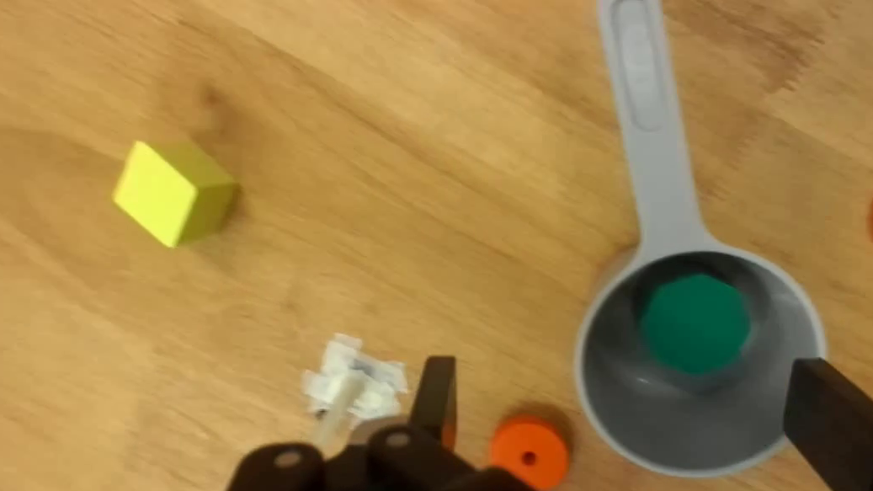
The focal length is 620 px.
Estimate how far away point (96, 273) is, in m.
0.29
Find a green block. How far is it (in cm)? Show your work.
Position in the image: (695, 325)
Endpoints: (646, 299), (742, 347)
Span in pixels = √((742 - 646)² + (347 - 299)²) = 107 px
True span ≈ 4.2 cm
Distance from the camera = focal length × true span / span in pixels = 620 × 4.2 / 107 = 24.3 cm
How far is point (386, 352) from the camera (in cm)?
28.9
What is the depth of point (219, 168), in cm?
26.7
